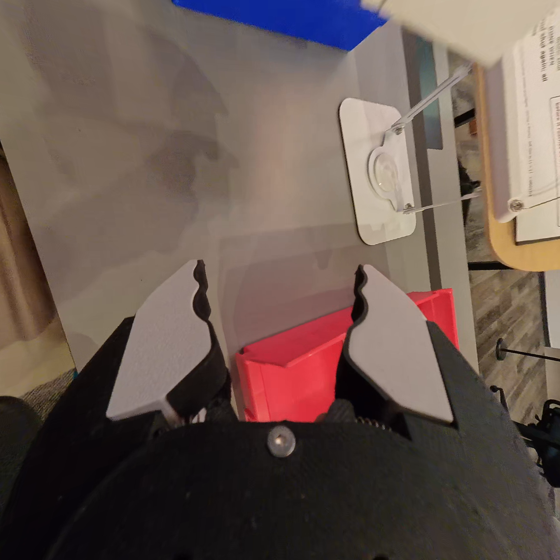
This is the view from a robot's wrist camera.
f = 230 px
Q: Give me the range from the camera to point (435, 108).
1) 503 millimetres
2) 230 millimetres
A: 1) 503 millimetres
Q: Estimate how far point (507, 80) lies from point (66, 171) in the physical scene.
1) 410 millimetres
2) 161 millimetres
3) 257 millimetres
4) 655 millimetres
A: 1) 410 millimetres
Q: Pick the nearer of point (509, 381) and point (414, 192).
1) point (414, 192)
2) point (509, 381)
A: 1) point (414, 192)
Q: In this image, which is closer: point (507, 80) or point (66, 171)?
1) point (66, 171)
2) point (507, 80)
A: 1) point (66, 171)
